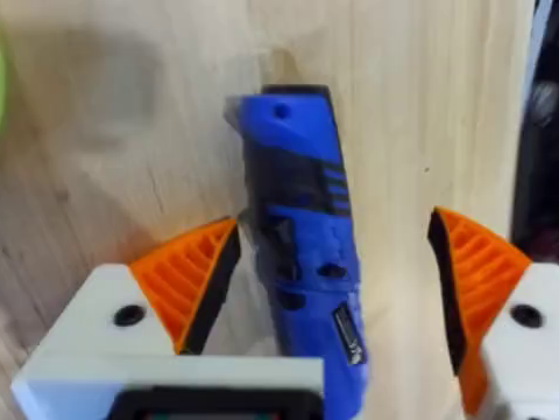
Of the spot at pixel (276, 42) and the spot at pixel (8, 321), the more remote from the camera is the spot at pixel (276, 42).
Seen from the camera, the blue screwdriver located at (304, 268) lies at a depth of 20.0 centimeters.
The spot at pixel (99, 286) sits 16.7 centimeters from the camera.
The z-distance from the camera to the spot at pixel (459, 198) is 36.4 centimeters.
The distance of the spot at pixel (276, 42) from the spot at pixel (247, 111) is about 4.5 centimeters.
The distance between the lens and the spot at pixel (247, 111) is 17.4 centimeters.
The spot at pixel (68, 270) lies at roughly 16.7 centimeters from the camera.
